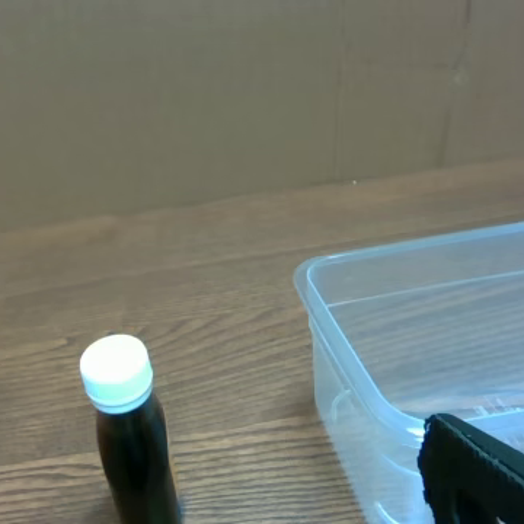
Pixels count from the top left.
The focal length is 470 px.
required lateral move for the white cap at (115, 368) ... left
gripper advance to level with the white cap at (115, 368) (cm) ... 7.5
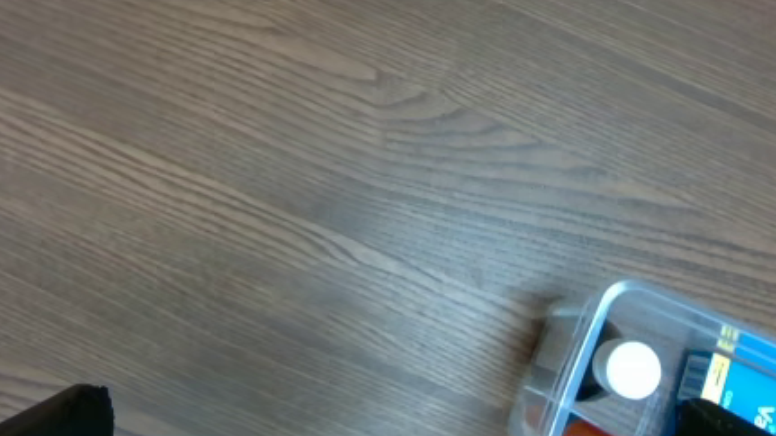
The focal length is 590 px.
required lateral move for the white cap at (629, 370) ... right
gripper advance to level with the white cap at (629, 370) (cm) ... 16.7
